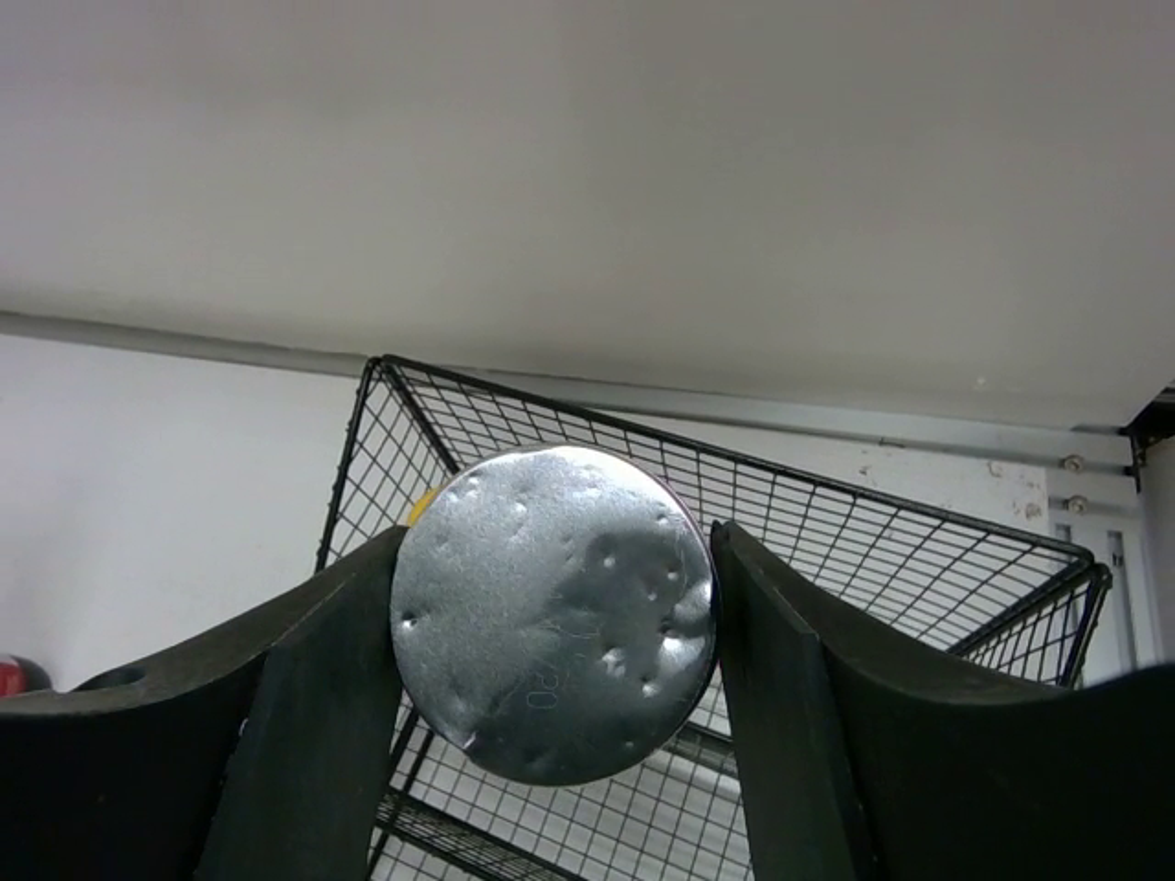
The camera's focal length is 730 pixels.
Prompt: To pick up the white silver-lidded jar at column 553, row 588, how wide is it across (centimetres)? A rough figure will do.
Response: I'd say 6 cm.

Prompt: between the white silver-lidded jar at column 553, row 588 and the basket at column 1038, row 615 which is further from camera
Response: My answer is the basket.

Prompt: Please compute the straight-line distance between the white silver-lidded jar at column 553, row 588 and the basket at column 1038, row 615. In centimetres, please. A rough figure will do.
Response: They're about 21 cm apart.

